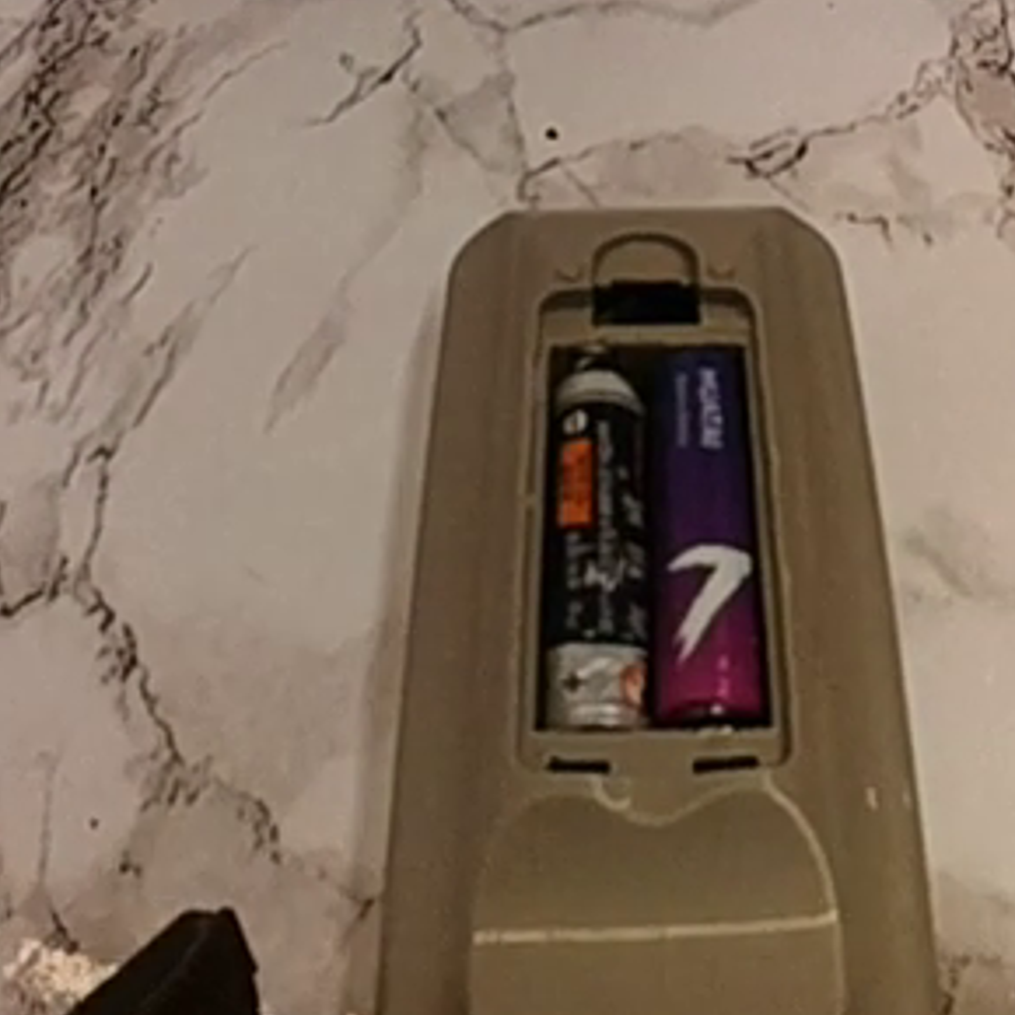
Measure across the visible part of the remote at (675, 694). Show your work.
Real span ≈ 4.6 cm
Endpoints: (404, 694), (901, 694)
Apparent span = 901 - 404 = 497 px
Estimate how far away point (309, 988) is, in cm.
10.3
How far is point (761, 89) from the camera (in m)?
0.193
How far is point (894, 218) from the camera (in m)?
0.173
